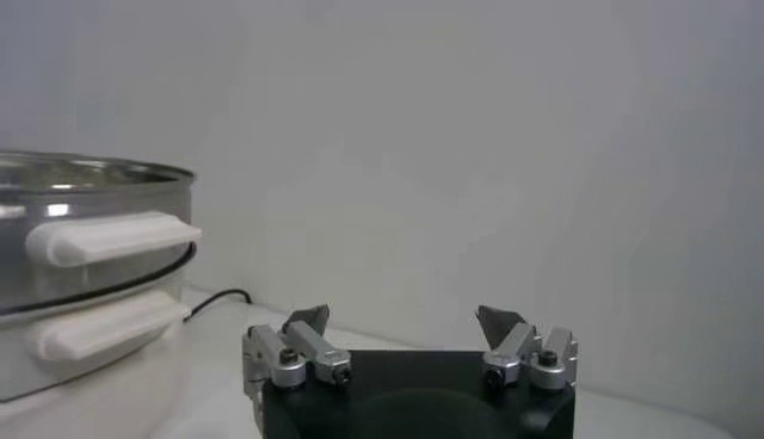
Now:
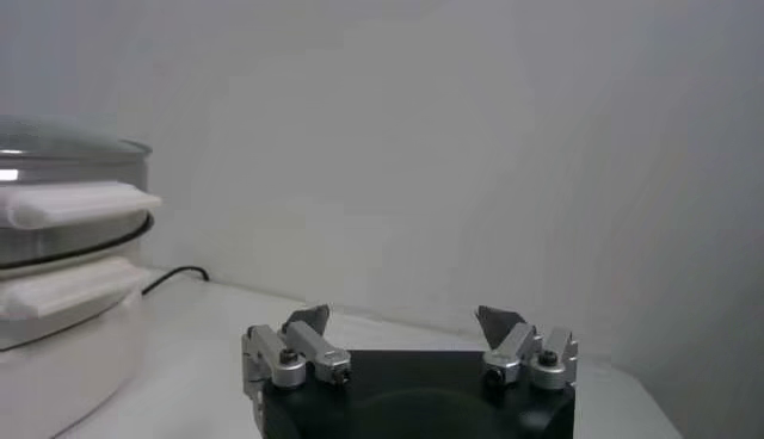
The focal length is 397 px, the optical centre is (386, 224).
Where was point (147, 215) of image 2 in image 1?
[190, 244]
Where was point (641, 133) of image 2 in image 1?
[729, 150]
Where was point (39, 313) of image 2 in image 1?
[76, 354]
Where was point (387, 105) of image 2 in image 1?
[435, 125]
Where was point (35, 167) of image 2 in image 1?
[78, 202]
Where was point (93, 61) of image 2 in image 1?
[149, 88]
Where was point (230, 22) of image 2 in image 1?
[277, 45]
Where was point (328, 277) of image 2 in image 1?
[372, 304]
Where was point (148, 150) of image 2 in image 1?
[193, 177]
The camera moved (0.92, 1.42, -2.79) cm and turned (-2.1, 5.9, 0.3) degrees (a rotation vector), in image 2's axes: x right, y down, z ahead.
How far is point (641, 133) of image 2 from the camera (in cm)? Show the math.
Same point in image 1: (729, 150)
Lens distortion: small
With the camera's turn undone = (729, 150) rotated by (2.1, -5.9, -0.3) degrees = (665, 140)
Parallax in x = 665 - 641 = 24 px
Pixels from centre = 665 - 386 = 279 px
Depth = (focal length * move right - pixels from centre * move ahead) / parallax = (397 * 0.92 - 279 * (-2.79)) / 24 = (365.24 - (-778.41)) / 24 = 1143.65 / 24 = 47.7 cm
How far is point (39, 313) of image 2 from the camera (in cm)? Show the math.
Same point in image 1: (76, 354)
Lens distortion: small
With the camera's turn undone = (76, 354) rotated by (2.1, -5.9, -0.3) degrees = (9, 351)
Parallax in y = 351 - 313 = 38 px
Pixels from centre = 351 - 224 = 127 px
Depth = (focal length * move down - pixels from centre * move ahead) / parallax = (397 * 1.42 - 127 * (-2.79)) / 38 = (563.74 - (-354.33)) / 38 = 918.07 / 38 = 24.2 cm
